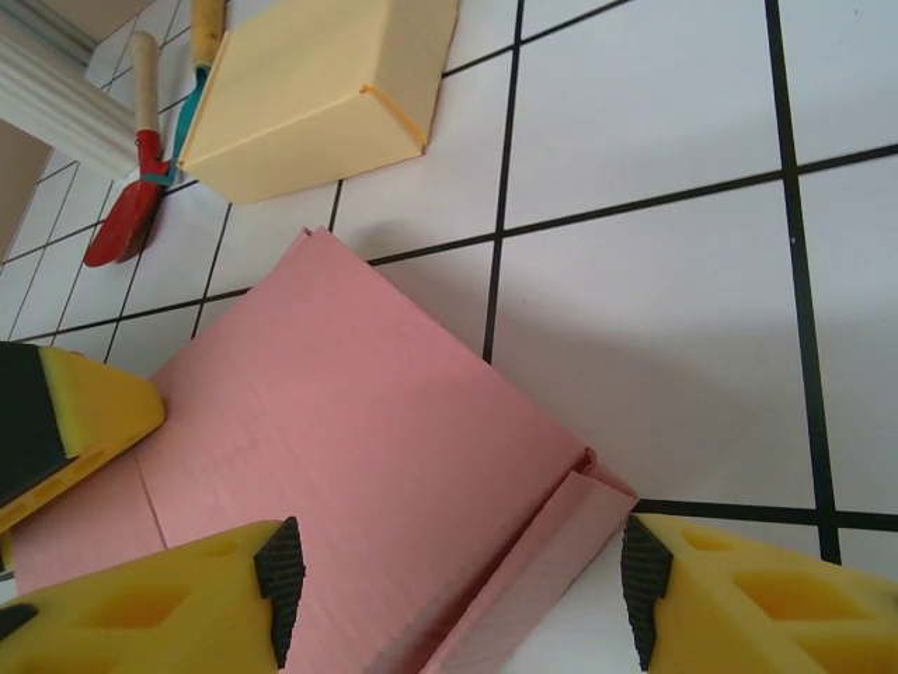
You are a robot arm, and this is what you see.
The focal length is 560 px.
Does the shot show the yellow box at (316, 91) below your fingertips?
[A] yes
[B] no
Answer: [B]
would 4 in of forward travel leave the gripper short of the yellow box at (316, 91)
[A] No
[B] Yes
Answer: [B]
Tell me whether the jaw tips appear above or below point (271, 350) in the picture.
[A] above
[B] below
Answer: [B]
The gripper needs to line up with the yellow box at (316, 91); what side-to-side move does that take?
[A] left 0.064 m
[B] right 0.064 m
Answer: [A]
